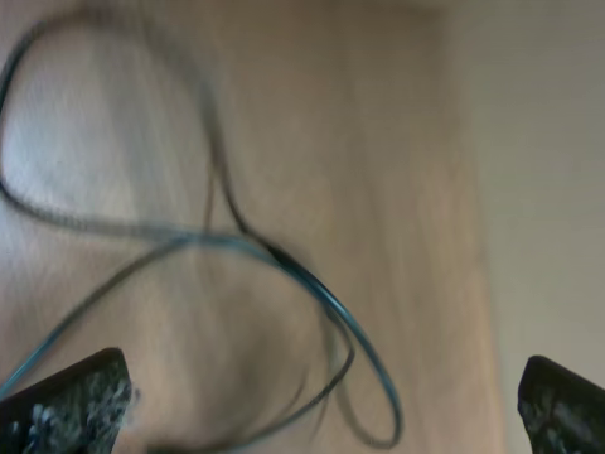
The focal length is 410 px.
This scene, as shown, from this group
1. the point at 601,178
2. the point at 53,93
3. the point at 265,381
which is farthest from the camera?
the point at 601,178

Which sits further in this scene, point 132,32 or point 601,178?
point 601,178

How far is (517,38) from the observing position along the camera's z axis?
0.281 m

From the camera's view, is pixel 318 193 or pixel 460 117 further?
pixel 460 117

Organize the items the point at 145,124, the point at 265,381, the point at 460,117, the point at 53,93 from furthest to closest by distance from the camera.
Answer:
1. the point at 460,117
2. the point at 265,381
3. the point at 145,124
4. the point at 53,93

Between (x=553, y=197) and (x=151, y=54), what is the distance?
0.925 feet

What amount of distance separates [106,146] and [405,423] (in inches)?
10.85

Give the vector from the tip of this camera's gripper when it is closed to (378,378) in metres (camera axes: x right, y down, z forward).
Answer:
(0.050, 0.076, 0.198)

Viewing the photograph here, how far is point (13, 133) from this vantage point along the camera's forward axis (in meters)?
0.177

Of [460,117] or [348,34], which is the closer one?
[348,34]

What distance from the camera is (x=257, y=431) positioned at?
23.7 cm

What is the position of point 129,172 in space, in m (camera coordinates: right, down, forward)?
(-0.084, -0.027, 0.204)

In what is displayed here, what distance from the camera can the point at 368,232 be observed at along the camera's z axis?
0.965ft

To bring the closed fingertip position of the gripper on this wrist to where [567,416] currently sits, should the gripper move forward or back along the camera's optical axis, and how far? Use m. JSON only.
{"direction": "back", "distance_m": 0.021}

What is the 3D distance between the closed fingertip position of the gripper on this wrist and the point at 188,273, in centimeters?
14.1

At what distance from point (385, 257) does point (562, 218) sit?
135 millimetres

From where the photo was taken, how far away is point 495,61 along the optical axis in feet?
0.973

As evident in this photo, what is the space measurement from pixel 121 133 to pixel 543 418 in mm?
203

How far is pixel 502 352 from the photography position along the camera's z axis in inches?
14.30

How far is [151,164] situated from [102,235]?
0.042 meters

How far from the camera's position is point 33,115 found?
0.594ft

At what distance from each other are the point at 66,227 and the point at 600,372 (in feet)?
1.214

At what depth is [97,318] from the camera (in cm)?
19.4

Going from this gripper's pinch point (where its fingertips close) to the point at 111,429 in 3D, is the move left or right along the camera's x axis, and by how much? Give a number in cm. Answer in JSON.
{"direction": "left", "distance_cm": 4.7}

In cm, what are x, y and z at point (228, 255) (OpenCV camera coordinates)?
(-4.1, 1.6, 23.2)

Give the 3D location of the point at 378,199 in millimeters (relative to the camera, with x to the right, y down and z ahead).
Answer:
(57, -20, 301)

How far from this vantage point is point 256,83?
9.72 inches
